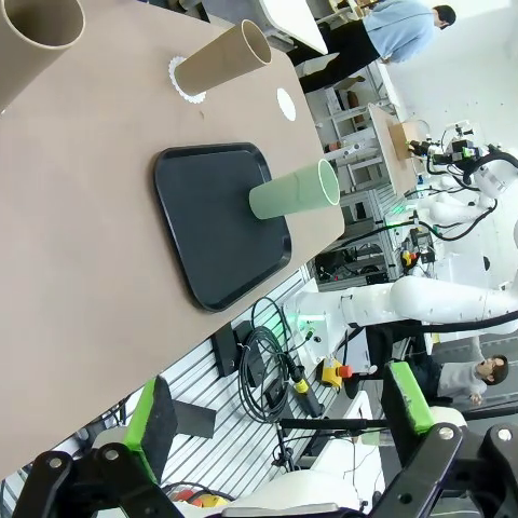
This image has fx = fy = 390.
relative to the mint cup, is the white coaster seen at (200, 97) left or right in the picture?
left
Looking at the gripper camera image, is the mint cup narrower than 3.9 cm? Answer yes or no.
no
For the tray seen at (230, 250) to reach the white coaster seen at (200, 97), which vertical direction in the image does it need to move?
up
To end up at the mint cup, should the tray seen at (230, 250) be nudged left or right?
right
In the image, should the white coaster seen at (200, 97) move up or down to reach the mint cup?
down
